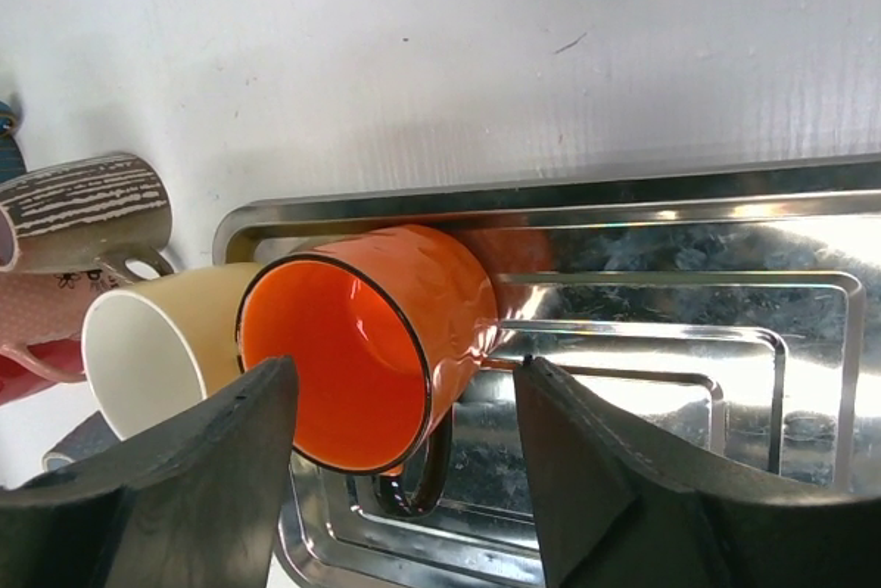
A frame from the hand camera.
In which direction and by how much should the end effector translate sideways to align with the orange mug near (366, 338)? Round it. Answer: About 2 cm left, I think.
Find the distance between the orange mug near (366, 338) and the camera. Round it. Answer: Approximately 30 cm.
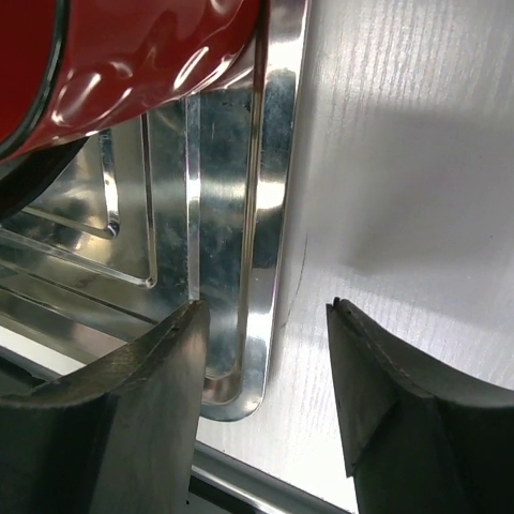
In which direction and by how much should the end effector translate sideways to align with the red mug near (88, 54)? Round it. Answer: About 3 cm left, I think.
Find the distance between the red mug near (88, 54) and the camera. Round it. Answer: Approximately 7 cm.
